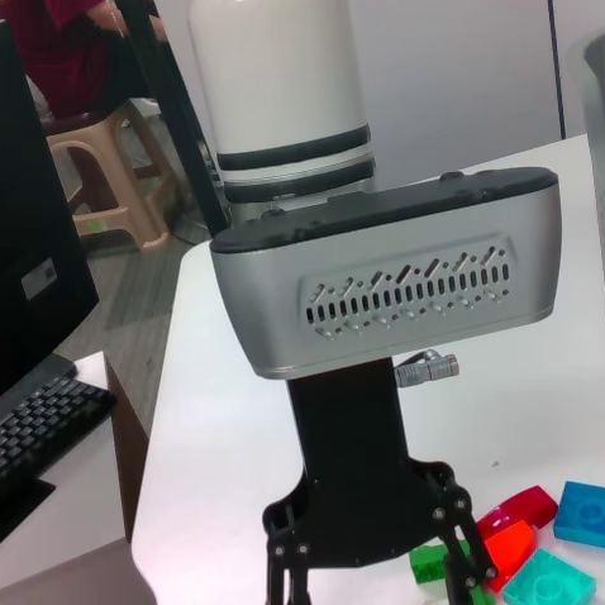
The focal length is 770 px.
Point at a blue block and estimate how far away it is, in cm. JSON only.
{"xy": [592, 513], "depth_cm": 38.9}
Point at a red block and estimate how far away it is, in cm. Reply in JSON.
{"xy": [523, 510], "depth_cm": 39.9}
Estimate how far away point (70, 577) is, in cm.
77.0
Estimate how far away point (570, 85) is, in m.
0.839
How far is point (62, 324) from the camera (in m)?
0.929
